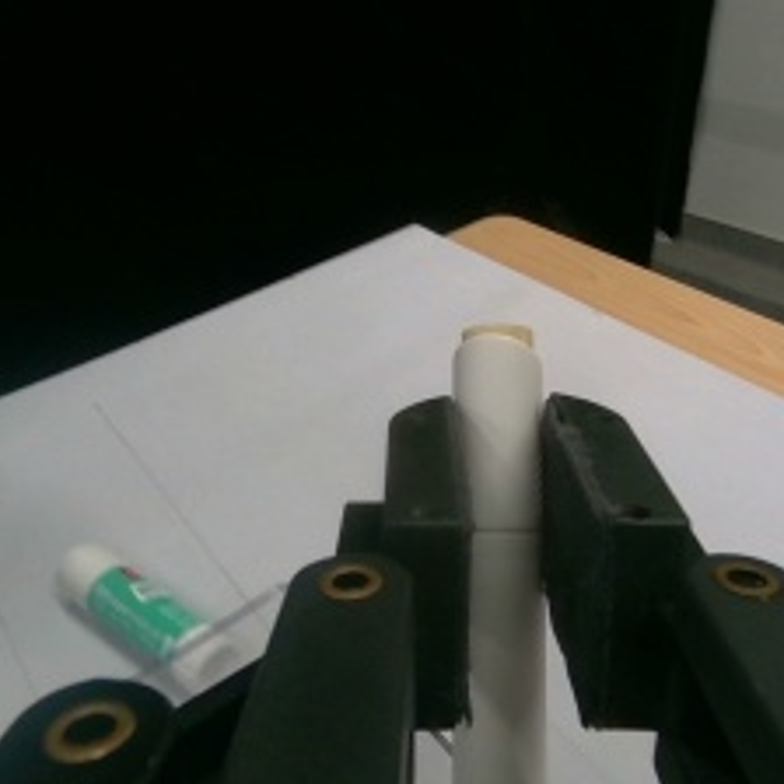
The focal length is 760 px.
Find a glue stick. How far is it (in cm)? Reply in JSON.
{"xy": [120, 600], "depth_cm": 32.2}
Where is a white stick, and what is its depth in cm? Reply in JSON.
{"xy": [491, 411], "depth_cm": 9.5}
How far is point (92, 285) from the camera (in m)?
0.731
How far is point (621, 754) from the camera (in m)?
0.280
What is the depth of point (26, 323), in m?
0.700
